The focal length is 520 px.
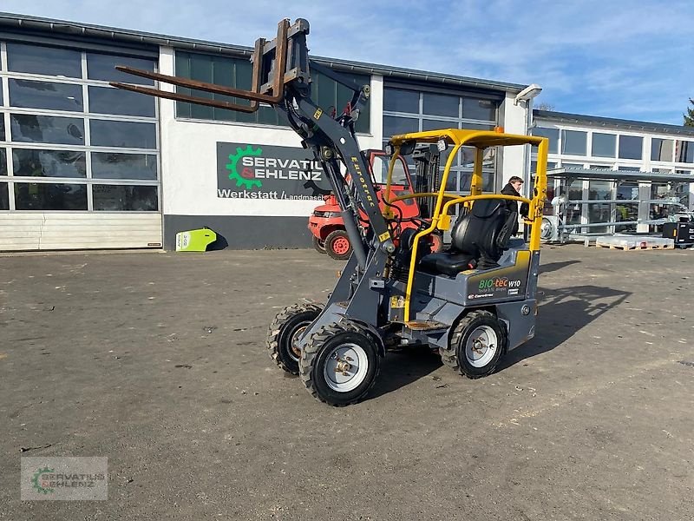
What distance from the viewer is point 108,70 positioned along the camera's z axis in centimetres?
1496

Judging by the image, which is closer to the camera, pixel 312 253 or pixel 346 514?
pixel 346 514

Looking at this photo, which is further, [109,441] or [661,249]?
[661,249]

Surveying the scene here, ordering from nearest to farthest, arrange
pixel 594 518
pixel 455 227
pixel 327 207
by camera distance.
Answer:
1. pixel 594 518
2. pixel 455 227
3. pixel 327 207

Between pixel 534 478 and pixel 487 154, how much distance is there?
17.9ft

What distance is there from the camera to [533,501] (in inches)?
114

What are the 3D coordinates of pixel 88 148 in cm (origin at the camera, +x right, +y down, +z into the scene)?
(-744, -321, 1484)

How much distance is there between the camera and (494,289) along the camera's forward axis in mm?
4977

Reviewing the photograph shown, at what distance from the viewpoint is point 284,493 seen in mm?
2932

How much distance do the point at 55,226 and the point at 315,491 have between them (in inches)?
567

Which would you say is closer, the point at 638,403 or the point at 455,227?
the point at 638,403

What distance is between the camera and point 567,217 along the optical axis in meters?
20.2

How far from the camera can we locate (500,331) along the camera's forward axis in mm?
4906

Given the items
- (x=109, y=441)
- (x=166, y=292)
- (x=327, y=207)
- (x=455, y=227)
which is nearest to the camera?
(x=109, y=441)

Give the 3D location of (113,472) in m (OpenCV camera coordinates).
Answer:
(-1.42, 1.29, 3.13)

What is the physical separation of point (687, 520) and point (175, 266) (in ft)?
36.1

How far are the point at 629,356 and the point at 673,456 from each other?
7.75 ft

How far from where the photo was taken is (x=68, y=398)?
424cm

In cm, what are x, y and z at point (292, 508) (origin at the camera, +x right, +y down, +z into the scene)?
(-29, 134, 280)

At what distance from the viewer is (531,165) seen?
787 inches

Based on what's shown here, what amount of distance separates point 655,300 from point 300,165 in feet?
36.0

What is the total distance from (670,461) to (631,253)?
46.9 feet

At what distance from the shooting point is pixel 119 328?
21.0 feet
